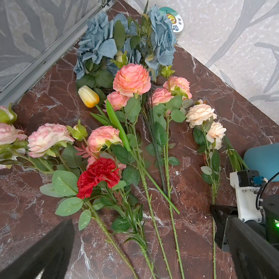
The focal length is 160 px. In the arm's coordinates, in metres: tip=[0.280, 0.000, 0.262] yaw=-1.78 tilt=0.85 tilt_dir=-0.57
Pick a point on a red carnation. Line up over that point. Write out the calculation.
Red carnation: at (98, 175)
Spot straight below the gripper: (108, 205)
Error right in the image ≈ -0.023 m
Error up in the image ≈ 0.043 m
Image right, in the arm's axes = (cos(yaw), sin(yaw)) = (cos(-1.78), sin(-1.78)) = (-0.208, -0.978)
Image up, in the arm's axes = (-sin(yaw), cos(yaw)) = (0.978, -0.208)
Move = error right × image right + error up × image up = -0.023 × (-0.208, -0.978) + 0.043 × (0.978, -0.208) = (0.047, 0.014) m
New position = tip + move = (0.280, 0.000) + (0.047, 0.014) = (0.327, 0.014) m
Distance to move = √(0.047² + 0.014²) = 0.049 m
Lined up before the move (within 0.02 m)? 0.049 ≥ 0.02, so no
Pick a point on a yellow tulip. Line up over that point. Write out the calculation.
Yellow tulip: at (88, 96)
Spot straight below the gripper: (108, 205)
Error right in the image ≈ -0.053 m
Error up in the image ≈ 0.196 m
Image right, in the arm's axes = (cos(yaw), sin(yaw)) = (cos(-1.78), sin(-1.78)) = (-0.208, -0.978)
Image up, in the arm's axes = (-sin(yaw), cos(yaw)) = (0.978, -0.208)
Move = error right × image right + error up × image up = -0.053 × (-0.208, -0.978) + 0.196 × (0.978, -0.208) = (0.203, 0.011) m
New position = tip + move = (0.280, 0.000) + (0.203, 0.011) = (0.483, 0.011) m
Distance to move = √(0.203² + 0.011²) = 0.203 m
Lined up before the move (within 0.02 m)? 0.203 ≥ 0.02, so no
